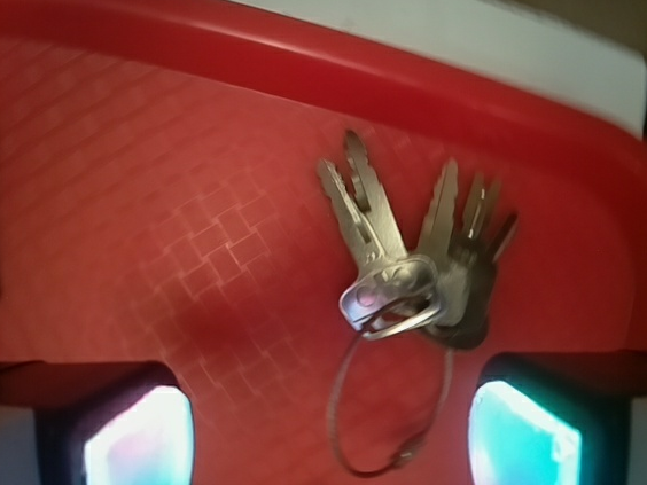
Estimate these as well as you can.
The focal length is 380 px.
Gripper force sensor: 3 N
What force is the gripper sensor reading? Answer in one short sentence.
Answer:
The gripper force sensor reads 3 N.
Depth estimate for the spot at (178, 209), please. Measure in mm.
Answer:
120 mm.
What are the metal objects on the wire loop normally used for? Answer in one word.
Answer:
Unlocking
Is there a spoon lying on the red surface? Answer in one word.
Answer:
No
What is the distance between the camera and the silver keys at pixel (413, 264), in mm?
Answer:
117 mm.
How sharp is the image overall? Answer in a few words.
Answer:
Somewhat soft and grainy
